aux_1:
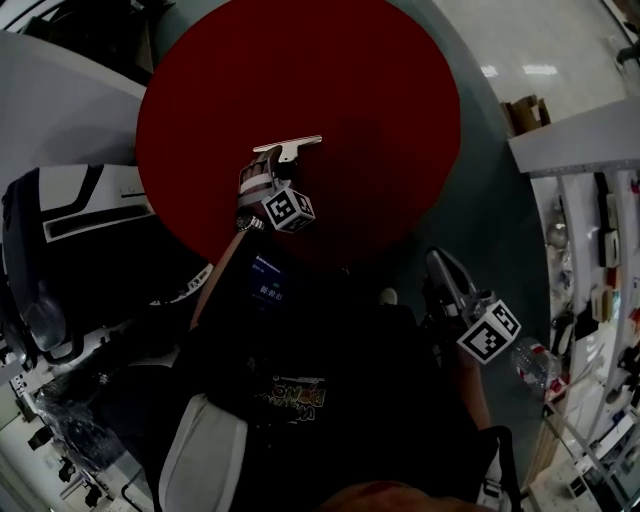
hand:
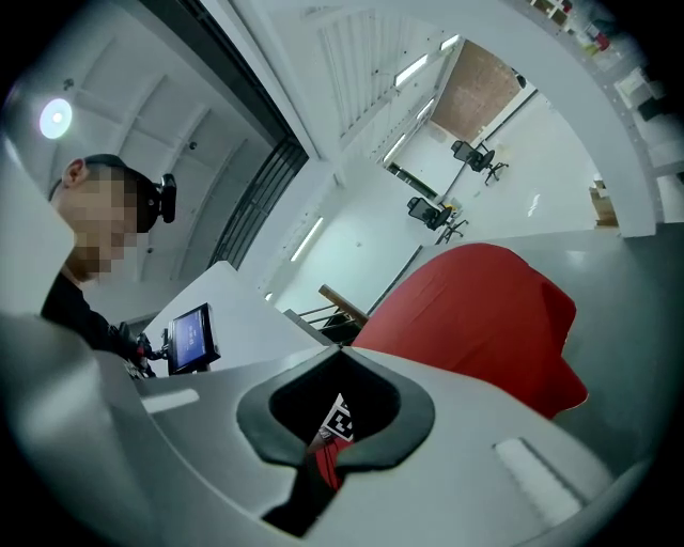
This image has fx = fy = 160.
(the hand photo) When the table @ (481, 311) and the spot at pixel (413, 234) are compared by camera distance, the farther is the spot at pixel (413, 234).
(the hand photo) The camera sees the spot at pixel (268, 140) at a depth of 3.4 m.
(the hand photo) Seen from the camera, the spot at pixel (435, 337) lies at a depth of 0.4 m.
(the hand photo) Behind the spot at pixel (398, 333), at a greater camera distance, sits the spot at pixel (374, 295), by 3.2 m.
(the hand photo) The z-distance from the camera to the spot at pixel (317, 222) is 3.2 m.
